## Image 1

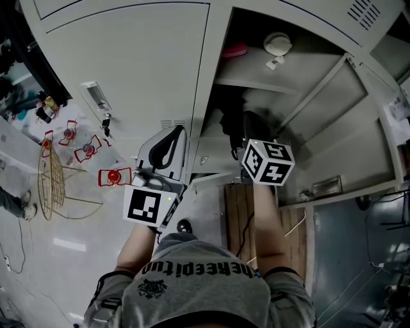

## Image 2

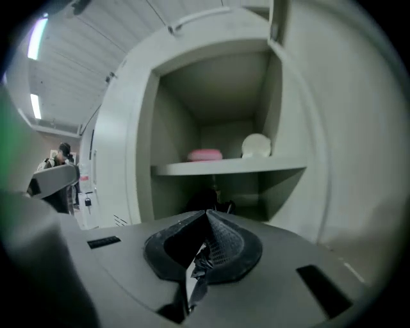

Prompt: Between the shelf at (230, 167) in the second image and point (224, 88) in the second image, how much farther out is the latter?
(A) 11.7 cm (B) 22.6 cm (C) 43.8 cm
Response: A

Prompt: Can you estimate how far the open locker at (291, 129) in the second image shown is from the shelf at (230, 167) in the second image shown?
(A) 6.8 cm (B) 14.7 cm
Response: B

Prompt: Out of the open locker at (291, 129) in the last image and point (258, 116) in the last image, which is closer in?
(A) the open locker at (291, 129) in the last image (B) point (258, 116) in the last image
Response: A

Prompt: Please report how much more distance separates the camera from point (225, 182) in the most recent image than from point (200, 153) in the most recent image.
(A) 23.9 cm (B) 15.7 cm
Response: A

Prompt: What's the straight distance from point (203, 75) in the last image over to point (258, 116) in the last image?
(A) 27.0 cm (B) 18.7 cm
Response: A

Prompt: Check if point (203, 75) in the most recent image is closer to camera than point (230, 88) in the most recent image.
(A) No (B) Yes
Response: B

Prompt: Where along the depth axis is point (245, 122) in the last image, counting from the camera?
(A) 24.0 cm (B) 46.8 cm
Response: B

